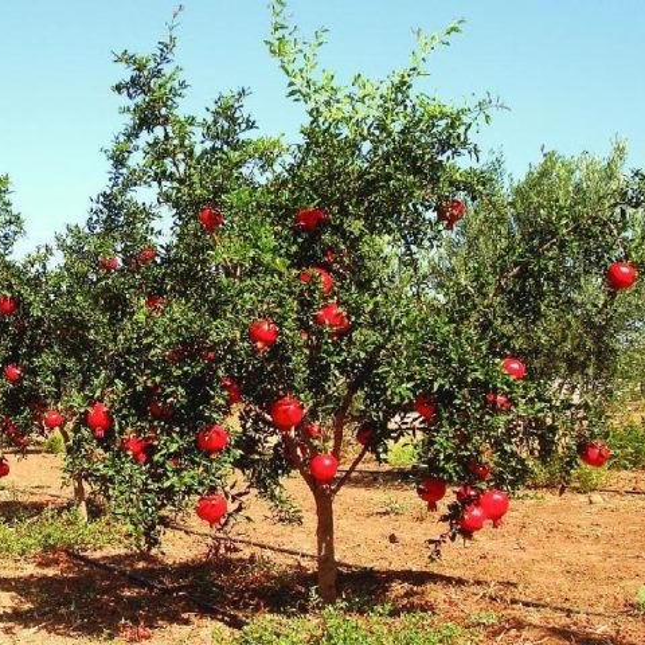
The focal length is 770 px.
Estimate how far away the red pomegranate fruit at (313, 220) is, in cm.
662.9
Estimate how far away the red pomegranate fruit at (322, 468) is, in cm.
627.7
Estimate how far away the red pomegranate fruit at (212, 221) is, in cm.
715.6
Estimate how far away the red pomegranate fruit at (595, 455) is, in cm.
639.1
